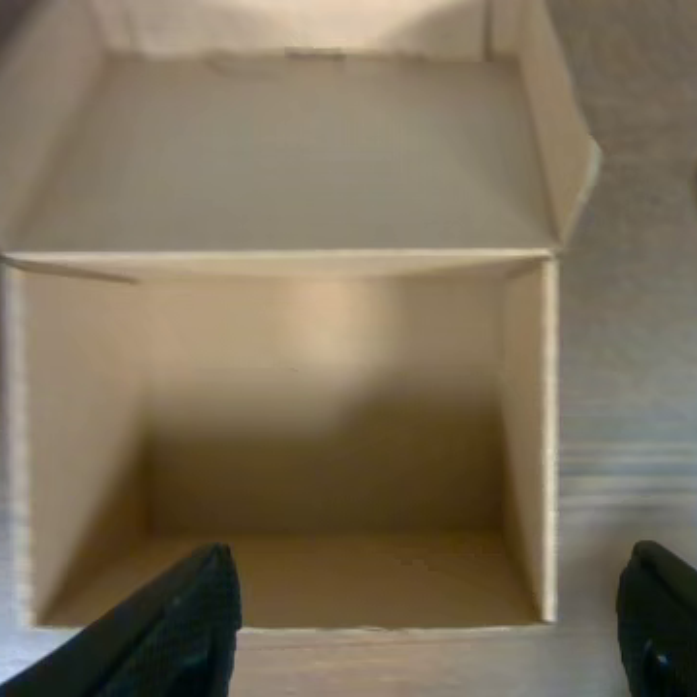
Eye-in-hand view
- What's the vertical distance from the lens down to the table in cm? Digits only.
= 32.1
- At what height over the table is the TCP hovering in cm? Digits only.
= 22.8
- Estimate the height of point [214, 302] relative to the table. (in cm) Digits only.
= 0.0
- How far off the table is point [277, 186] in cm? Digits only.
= 8.0
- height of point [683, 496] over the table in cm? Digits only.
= 0.0
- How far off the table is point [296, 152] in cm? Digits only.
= 6.5
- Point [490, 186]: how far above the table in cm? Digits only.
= 7.4
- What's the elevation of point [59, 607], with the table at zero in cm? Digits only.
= 8.1
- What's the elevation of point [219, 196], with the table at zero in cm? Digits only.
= 8.3
